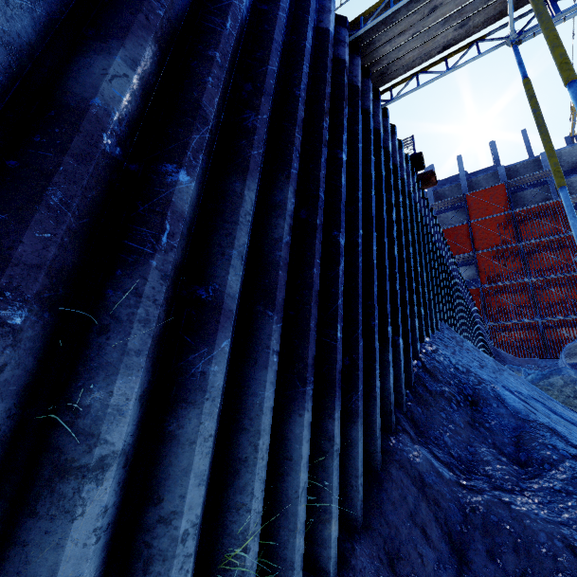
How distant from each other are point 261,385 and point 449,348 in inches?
211

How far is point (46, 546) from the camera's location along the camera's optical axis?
109 centimetres

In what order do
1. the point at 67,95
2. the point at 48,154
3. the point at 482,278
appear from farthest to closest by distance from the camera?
the point at 482,278, the point at 67,95, the point at 48,154

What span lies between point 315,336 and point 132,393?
165 cm

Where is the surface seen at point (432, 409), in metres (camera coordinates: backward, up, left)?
(-4.48, -1.78, -2.11)

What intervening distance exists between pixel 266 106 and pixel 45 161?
196 centimetres

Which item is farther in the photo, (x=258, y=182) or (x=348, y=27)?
(x=348, y=27)

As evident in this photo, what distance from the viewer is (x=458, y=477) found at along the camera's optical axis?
11.3 ft

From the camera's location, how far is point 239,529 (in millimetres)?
1765

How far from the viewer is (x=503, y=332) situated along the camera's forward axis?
2884 centimetres

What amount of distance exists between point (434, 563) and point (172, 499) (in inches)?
98.4

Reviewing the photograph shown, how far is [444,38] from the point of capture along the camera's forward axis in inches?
214

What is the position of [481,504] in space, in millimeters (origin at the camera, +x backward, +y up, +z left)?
(-3084, -2169, -1940)

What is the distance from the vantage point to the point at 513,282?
2983 centimetres

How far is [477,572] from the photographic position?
2.58 m

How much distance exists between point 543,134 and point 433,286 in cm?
413

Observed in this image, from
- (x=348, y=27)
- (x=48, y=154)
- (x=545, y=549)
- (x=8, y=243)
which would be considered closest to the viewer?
(x=8, y=243)

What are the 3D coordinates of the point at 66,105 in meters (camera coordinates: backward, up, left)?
(-1.39, 0.85, 1.03)

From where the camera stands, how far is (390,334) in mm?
4354

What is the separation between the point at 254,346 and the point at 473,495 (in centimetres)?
295

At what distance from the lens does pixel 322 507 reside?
2474mm

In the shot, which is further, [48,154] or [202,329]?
[202,329]
